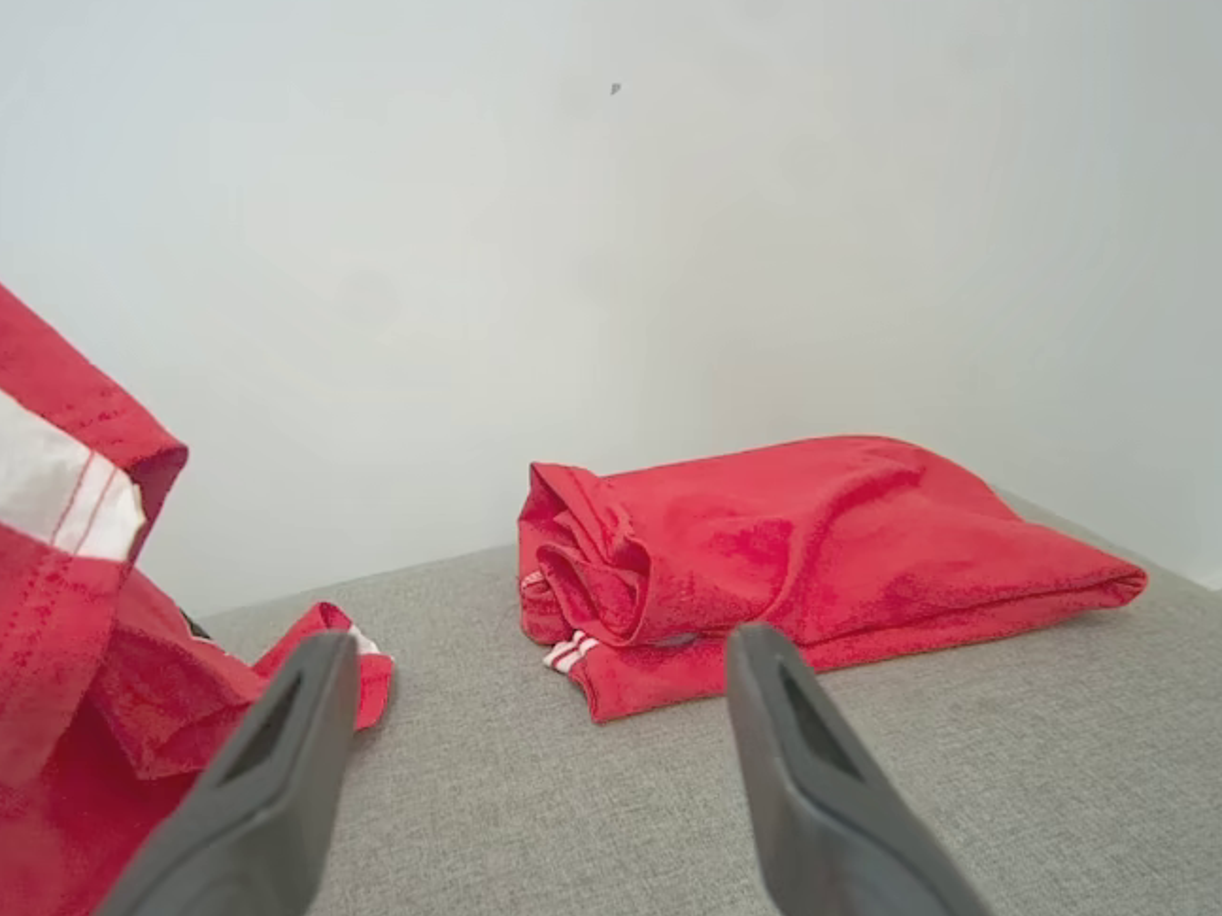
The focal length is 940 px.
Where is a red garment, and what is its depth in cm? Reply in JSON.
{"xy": [837, 539], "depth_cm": 34.3}
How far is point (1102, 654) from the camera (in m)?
0.318
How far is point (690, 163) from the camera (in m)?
0.561
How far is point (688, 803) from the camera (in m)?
0.272
